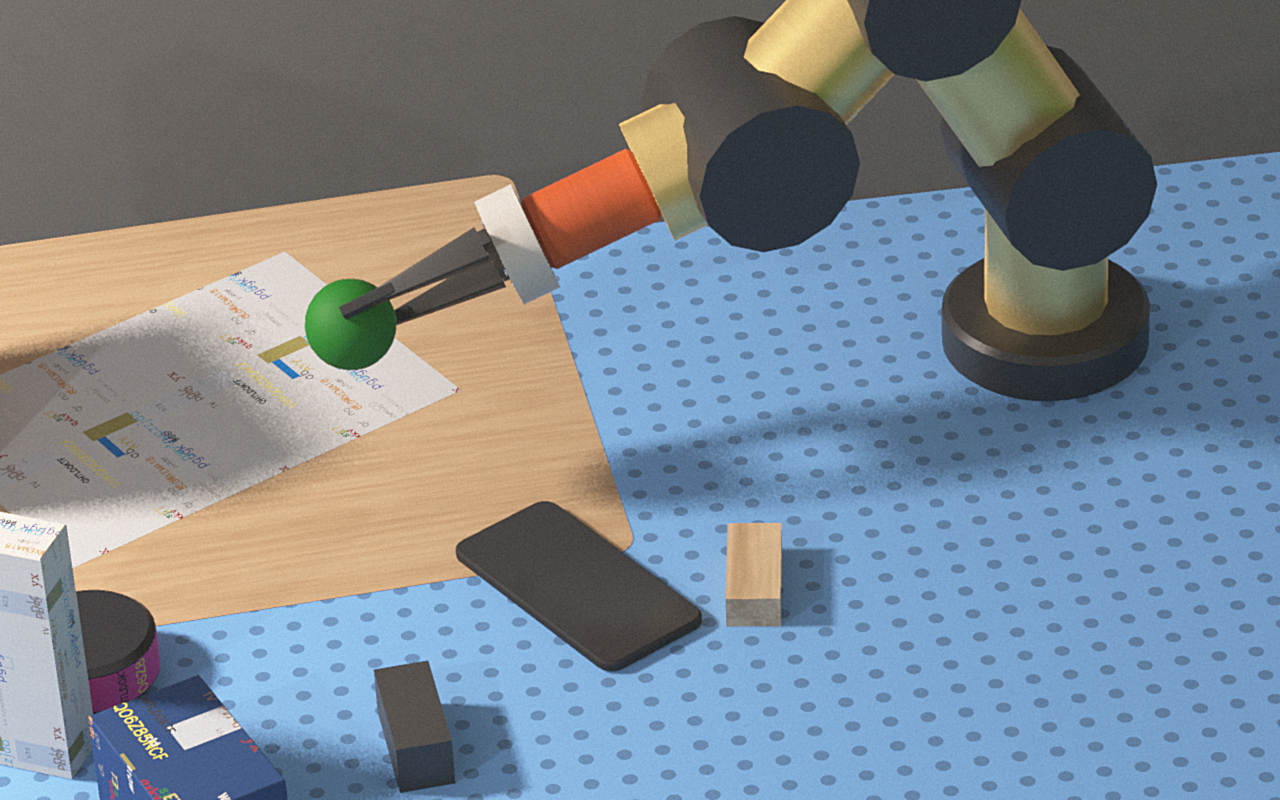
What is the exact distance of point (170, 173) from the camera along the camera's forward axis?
11.780ft

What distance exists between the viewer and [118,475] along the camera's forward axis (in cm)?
303.8

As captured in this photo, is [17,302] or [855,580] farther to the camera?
[17,302]

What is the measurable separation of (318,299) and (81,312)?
0.33 metres

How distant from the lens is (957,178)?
3.70 metres

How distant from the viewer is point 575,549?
2.94 meters

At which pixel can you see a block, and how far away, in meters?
(414,726), 2.773 meters

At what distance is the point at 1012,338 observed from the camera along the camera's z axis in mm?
3063

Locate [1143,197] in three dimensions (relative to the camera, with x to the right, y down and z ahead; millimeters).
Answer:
(318, -128, 3002)

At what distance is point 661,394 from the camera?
3088mm

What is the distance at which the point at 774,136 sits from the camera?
2863 millimetres

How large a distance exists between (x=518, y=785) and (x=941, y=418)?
1.440 ft

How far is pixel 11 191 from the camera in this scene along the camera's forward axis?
358.0 cm

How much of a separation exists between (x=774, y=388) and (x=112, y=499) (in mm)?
434

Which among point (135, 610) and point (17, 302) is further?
point (17, 302)

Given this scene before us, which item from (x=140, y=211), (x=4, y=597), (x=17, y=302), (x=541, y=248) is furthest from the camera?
(x=140, y=211)

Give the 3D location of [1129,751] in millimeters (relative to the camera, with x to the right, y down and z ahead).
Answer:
(286, 206, 2780)

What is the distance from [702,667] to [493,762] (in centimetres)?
14.9
